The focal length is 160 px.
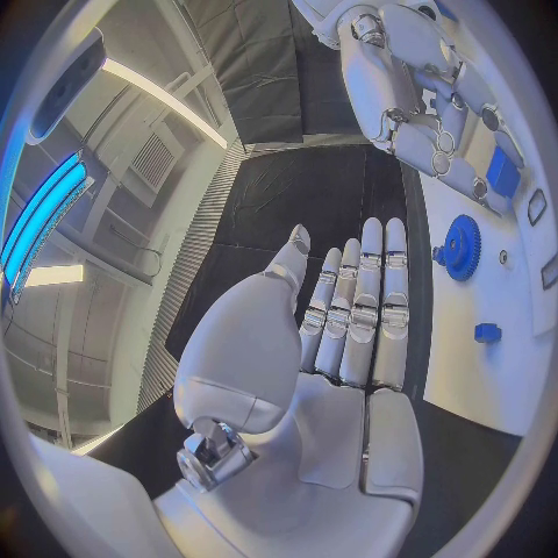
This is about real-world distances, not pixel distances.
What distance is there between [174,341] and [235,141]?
1.83m

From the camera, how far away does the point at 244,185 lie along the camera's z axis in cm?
115.8

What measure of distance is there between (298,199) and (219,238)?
616mm

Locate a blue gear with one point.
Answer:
[462,247]

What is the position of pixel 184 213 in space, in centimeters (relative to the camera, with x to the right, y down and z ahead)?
(-109.5, -61.6, 151.0)

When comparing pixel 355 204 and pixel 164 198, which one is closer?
pixel 355 204

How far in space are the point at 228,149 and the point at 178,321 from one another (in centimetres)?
160.7

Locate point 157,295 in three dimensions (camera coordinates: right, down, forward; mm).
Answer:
(-1272, 119, 1315)

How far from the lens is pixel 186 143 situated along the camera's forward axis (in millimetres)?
1909

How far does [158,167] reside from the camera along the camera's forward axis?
148.3 centimetres

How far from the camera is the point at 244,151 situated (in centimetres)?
135.6

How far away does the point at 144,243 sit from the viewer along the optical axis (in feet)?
5.30

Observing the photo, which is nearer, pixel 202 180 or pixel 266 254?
pixel 266 254

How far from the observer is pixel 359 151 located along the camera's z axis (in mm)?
850

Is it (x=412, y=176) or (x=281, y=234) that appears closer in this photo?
(x=412, y=176)

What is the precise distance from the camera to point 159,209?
1730 millimetres

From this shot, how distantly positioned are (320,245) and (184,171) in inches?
89.04

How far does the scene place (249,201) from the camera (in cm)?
107.4
